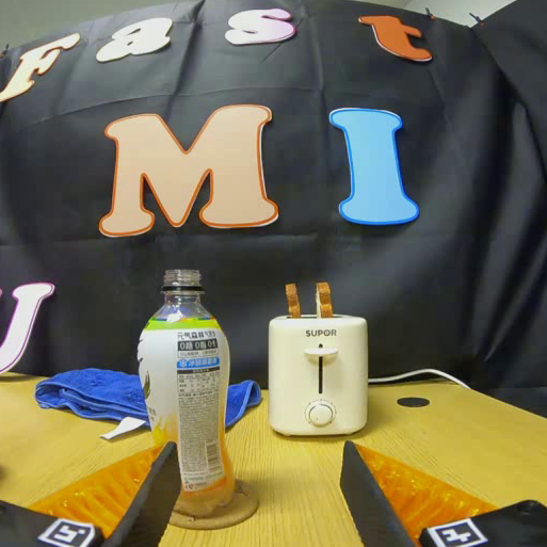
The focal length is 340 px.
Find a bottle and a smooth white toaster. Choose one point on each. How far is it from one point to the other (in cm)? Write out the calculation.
Bottle: pixel (183, 346), depth ≈ 21.2 cm
Smooth white toaster: pixel (316, 346), depth ≈ 40.9 cm
Gap across the image ≈ 11.5 cm
Depth gap = 40.9 - 21.2 = 19.7 cm
Straight-line distance = √(gap across the image² + depth gap²) = √(11.5² + 19.7²) = 22.8 cm
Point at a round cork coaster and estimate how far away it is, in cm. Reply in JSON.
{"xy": [240, 509], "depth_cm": 24.1}
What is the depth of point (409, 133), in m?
0.665
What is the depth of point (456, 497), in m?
0.085
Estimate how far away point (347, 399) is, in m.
0.408
